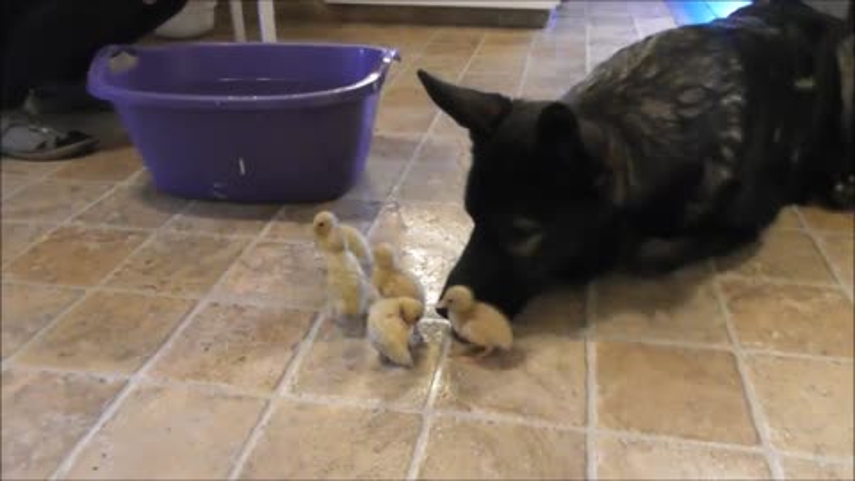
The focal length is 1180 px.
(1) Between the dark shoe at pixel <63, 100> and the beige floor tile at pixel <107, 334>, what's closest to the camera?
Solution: The beige floor tile.
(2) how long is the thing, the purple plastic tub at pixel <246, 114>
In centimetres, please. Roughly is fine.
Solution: Approx. 45 centimetres.
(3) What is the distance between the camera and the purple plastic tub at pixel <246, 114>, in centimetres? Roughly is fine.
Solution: Approx. 180 centimetres.
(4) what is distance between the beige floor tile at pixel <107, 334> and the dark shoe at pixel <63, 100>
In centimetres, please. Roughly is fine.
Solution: Approx. 91 centimetres.
